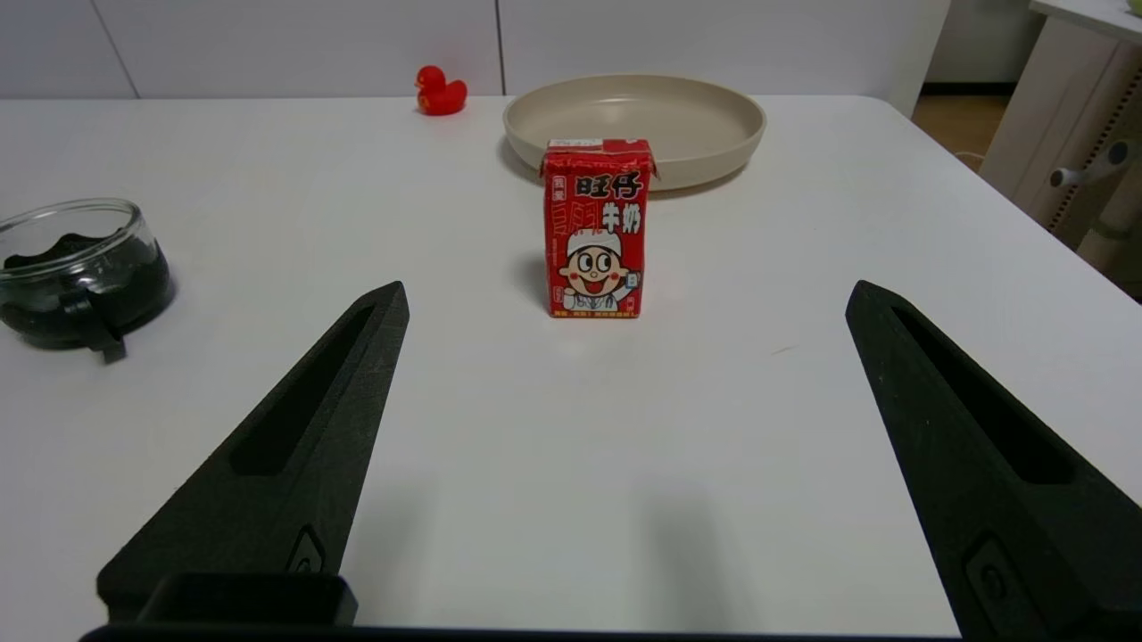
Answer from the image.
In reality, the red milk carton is 0.048 metres wide.
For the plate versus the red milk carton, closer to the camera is the red milk carton.
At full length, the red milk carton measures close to 0.091 metres.
